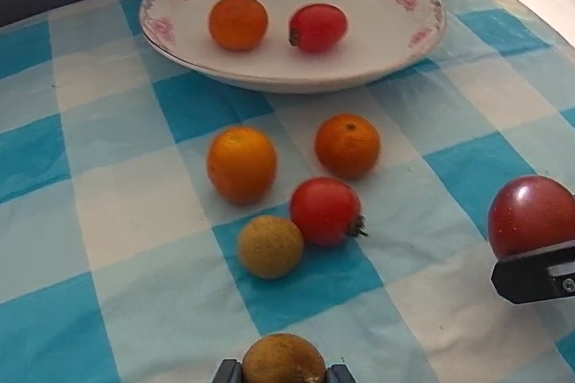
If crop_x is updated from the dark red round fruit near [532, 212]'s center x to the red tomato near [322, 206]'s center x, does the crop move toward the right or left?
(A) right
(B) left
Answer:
(B)
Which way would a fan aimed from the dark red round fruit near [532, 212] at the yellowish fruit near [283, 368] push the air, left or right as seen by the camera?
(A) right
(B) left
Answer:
(B)
